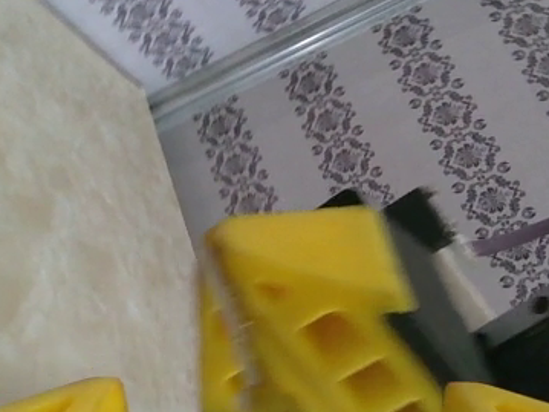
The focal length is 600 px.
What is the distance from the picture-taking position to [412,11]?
2.524ft

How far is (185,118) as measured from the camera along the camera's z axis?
0.83m

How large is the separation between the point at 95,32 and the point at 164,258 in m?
0.27

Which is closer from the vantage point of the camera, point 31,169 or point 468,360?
point 468,360

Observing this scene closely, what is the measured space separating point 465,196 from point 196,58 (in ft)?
1.25

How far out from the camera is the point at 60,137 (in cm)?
51.0

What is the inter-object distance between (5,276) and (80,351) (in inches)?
2.98

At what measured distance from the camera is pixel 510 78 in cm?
71.2

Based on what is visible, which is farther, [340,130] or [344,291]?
[340,130]

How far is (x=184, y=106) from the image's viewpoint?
2.672 feet

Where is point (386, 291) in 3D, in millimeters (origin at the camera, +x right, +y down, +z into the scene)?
(21, 16, 111)

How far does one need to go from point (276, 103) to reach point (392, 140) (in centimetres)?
16.4

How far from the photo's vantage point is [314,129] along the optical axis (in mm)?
770

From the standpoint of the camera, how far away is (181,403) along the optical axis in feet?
1.68

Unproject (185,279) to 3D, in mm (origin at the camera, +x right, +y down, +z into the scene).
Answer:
(-94, 78, 646)

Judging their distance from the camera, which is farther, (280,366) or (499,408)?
(280,366)

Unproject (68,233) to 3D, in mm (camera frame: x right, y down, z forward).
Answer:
(-156, 21, 455)

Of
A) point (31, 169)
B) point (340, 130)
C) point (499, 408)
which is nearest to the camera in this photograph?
point (499, 408)

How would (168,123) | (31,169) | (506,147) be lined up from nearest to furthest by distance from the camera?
(31,169), (506,147), (168,123)

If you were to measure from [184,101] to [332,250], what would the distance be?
71.8cm

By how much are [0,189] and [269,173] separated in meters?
0.41

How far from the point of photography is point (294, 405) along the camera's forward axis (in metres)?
0.12

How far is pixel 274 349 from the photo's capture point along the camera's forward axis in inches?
4.62
